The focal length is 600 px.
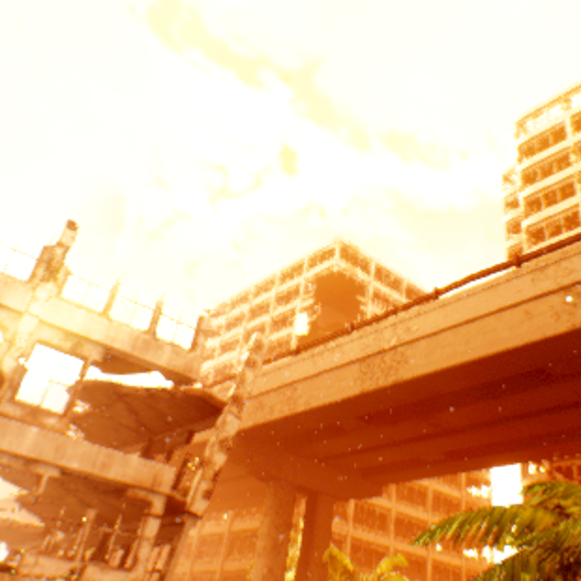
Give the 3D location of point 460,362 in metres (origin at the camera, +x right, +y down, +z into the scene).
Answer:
(6.53, 2.68, 22.60)

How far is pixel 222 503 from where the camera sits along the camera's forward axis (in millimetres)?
50422

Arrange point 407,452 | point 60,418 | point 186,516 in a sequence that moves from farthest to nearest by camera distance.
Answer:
point 407,452
point 186,516
point 60,418

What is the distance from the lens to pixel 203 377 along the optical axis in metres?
76.6

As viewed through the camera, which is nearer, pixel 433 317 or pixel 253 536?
pixel 433 317

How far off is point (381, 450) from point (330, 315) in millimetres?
36243

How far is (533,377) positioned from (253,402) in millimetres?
14916

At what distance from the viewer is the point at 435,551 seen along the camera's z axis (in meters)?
57.0

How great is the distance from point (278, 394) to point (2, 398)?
17.2 metres

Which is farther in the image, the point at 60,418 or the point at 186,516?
the point at 186,516

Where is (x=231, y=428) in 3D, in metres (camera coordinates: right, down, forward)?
(-1.69, 4.15, 19.38)

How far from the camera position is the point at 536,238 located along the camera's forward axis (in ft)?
151

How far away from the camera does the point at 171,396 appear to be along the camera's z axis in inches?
794

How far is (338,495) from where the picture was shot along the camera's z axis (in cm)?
3687

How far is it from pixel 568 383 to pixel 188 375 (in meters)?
14.4

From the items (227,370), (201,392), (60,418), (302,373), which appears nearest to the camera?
(60,418)

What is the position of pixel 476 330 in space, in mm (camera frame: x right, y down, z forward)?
(7123, 1477, 22286)

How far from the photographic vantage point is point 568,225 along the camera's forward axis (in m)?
44.8

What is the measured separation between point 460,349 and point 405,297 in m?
44.3

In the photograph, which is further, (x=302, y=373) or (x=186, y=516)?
(x=302, y=373)

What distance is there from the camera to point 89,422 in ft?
78.4

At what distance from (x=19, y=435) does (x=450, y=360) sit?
48.0 ft

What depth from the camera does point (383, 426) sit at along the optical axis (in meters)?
29.8
